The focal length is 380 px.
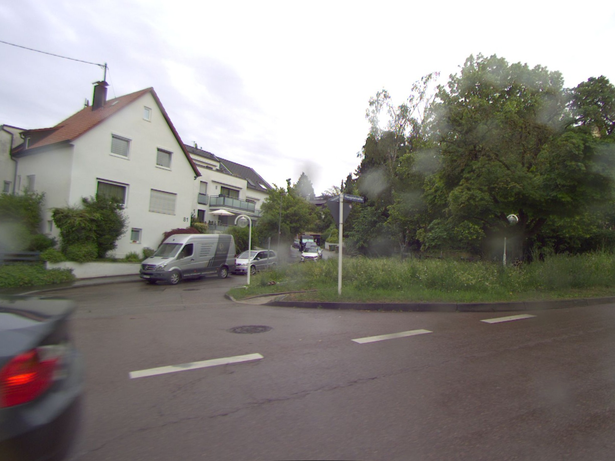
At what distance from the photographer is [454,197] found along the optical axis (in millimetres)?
10733

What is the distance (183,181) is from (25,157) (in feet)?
32.1

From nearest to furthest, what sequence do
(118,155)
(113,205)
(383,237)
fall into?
(113,205) → (118,155) → (383,237)

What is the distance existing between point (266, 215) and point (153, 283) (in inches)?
789

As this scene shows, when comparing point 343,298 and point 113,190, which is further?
point 113,190

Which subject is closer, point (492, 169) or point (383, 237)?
point (492, 169)

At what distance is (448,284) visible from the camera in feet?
30.6

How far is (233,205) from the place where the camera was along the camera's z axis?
131ft

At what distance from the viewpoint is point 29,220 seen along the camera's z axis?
22239 mm

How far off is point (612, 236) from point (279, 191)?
1177 inches

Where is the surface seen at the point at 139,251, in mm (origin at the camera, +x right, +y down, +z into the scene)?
(-10860, 1321, 24830)

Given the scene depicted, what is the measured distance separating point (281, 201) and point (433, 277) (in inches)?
1241

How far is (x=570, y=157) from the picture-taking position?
993cm

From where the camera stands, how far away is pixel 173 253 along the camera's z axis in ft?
66.1

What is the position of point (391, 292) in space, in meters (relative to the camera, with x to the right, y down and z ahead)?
(1.97, 1.41, 8.86)

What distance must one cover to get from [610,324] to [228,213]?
39.2 meters

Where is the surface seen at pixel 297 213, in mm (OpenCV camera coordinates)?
(-1050, -1830, 41859)

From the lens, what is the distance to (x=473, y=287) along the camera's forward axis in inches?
350

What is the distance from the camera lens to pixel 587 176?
10225mm

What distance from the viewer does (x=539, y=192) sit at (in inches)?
414

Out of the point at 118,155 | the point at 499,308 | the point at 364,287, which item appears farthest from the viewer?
the point at 118,155

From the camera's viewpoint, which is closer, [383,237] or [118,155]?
[118,155]

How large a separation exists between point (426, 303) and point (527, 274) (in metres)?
4.50
